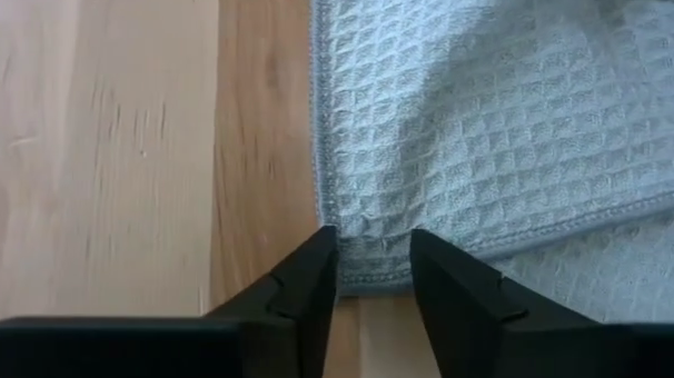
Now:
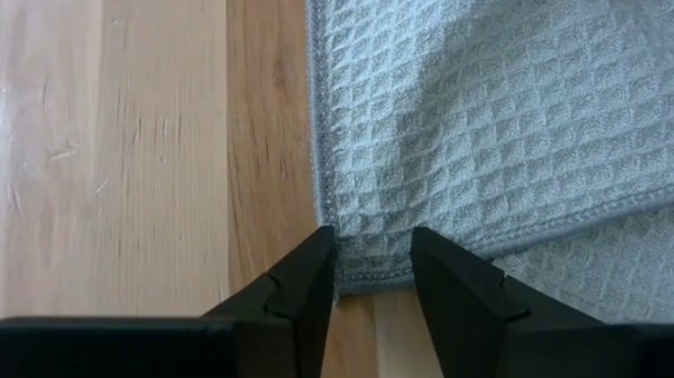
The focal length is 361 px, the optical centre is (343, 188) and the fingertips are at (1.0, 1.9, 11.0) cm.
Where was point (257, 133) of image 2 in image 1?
[246, 132]
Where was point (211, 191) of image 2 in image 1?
[195, 189]
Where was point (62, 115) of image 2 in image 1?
[27, 98]
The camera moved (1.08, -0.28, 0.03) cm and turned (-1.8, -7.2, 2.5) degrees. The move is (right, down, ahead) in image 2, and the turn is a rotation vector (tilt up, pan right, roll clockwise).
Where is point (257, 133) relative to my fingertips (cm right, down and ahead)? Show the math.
Same point in image 1: (246, 132)
Lens distortion: small
Corrected for the turn = (246, 132) rotated by (1.8, 7.2, -2.5) degrees = (290, 125)
Shift in x = 290 - 257 = 33 px
Pixels from centre = 290 - 343 = -53 px
Depth = (focal length * move right - pixels from centre * move ahead) / shift = (361 * 1.08 - (-53) * 0.03) / 33 = (389.88 - (-1.59)) / 33 = 391.47 / 33 = 11.9 cm
Right of the camera = (x - centre x) * depth / focal length = (257 - 343) * 11.9 / 361 = -2.8 cm
Down from the camera = (y - centre y) * depth / focal length = (133 - 188) * 11.9 / 361 = -1.8 cm
From the fingertips = (right, down, depth) - fingertips = (-2.8, -1.8, 11.9) - (1.0, 1.9, 11.0) = (-3.8, -3.7, 0.9) cm
Between the fingers? no
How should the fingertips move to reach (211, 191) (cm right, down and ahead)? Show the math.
Same point in image 1: (195, 189)
Lens distortion: small
Corrected for the turn = (195, 189) rotated by (1.8, 7.2, -2.5) degrees = (246, 183)
Shift in x = 246 - 211 = 35 px
Pixels from centre = 246 - 343 = -97 px
Depth = (focal length * move right - pixels from centre * move ahead) / shift = (361 * 1.08 - (-97) * 0.03) / 35 = (389.88 - (-2.91)) / 35 = 392.79 / 35 = 11.2 cm
Right of the camera = (x - centre x) * depth / focal length = (211 - 343) * 11.2 / 361 = -4.1 cm
Down from the camera = (y - centre y) * depth / focal length = (191 - 188) * 11.2 / 361 = 0.1 cm
From the fingertips = (right, down, depth) - fingertips = (-4.1, 0.1, 11.2) - (1.0, 1.9, 11.0) = (-5.1, -1.8, 0.2) cm
Between the fingers? no
